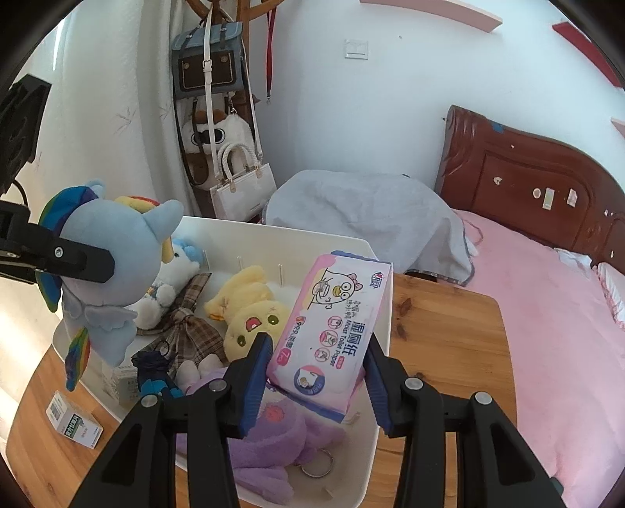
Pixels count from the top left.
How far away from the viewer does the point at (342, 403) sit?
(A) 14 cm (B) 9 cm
B
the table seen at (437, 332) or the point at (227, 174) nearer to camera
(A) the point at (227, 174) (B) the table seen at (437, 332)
B
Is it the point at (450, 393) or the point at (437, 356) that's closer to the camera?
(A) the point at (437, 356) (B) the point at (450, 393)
B
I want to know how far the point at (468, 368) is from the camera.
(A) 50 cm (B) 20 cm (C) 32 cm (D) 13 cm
B
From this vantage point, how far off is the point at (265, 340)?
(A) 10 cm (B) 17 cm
A
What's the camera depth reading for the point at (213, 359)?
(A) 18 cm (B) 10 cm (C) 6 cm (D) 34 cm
A
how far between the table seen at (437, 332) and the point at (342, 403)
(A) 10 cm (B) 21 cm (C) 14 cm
B
